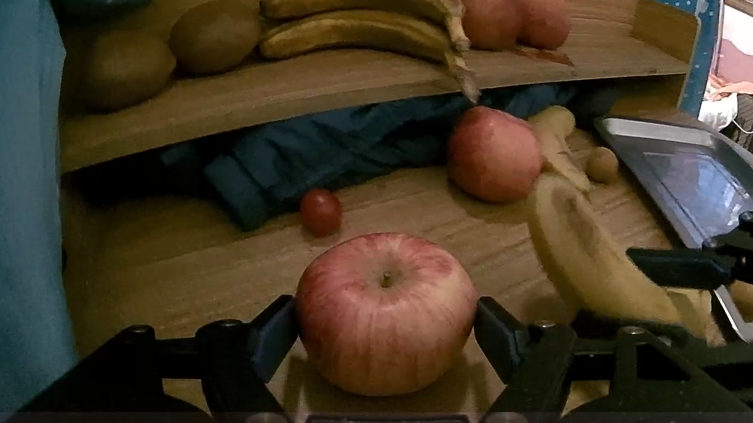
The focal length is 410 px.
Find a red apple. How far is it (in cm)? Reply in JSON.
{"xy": [387, 304], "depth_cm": 12.8}
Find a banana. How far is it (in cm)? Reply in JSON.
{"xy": [396, 32], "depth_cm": 28.4}
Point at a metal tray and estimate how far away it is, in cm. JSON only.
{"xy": [695, 173], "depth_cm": 32.0}
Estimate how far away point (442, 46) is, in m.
0.268
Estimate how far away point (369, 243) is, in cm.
15.2
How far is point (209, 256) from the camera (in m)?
0.215
